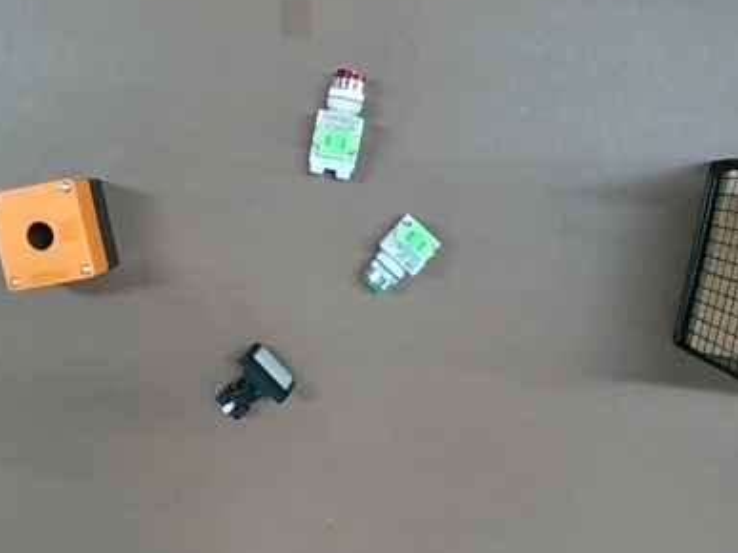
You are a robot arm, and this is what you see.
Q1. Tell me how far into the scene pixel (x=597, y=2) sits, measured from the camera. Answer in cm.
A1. approximately 61cm

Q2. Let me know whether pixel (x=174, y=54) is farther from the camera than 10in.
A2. yes

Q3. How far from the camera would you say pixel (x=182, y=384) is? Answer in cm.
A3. approximately 64cm

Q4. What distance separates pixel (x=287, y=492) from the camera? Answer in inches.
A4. approximately 26in

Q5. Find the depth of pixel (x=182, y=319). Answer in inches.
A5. approximately 25in

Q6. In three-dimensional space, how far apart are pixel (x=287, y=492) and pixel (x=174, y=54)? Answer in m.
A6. approximately 0.39m

